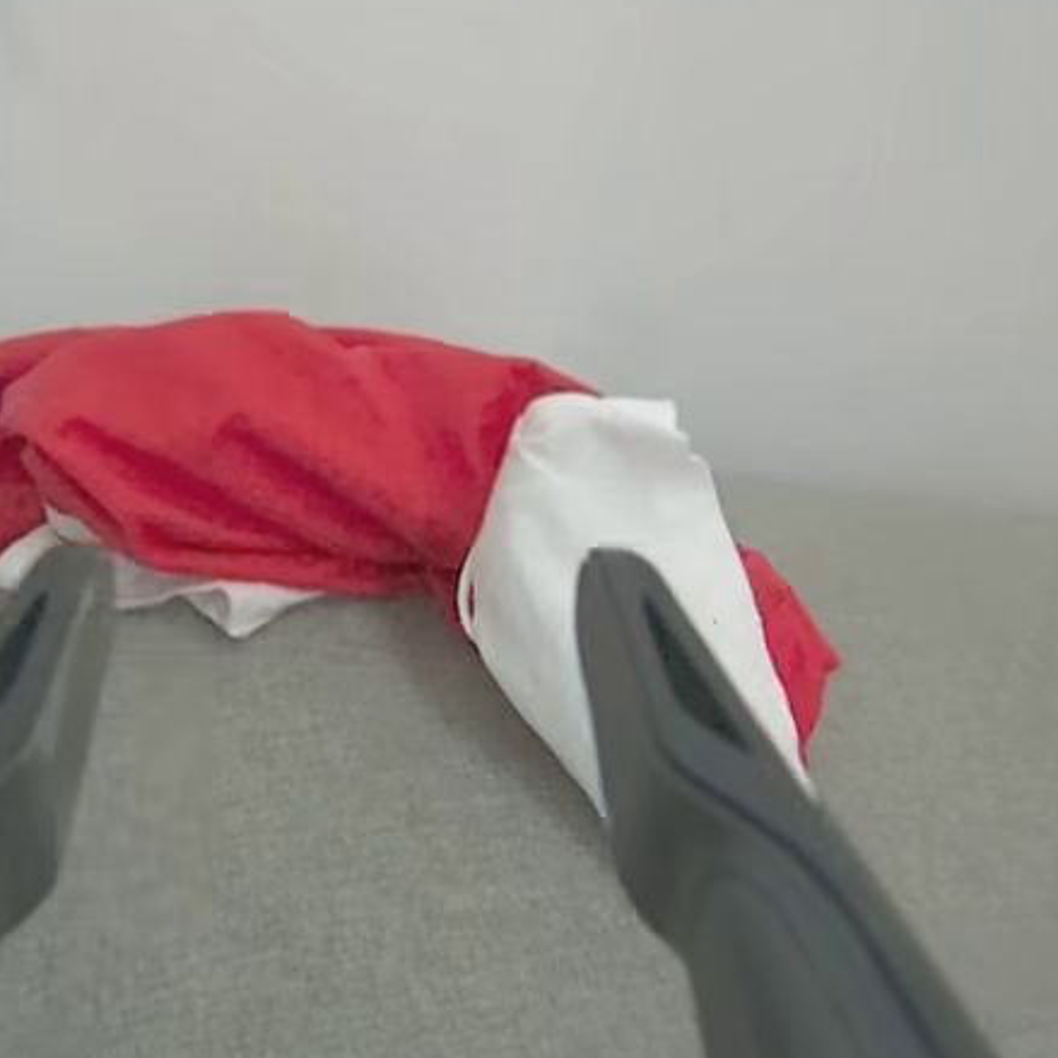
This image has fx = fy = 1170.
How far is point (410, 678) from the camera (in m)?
0.32
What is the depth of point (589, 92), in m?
0.55
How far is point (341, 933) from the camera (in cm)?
25.1
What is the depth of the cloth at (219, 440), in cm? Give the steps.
True size ≈ 7.4 cm
Edges: (211, 577), (227, 315)
Apparent size = sqrt((227 - 211)^2 + (577 - 315)^2) = 262 px
Depth = focal length * true size / apparent size = 1170 * 7.4 / 262 = 33.0 cm
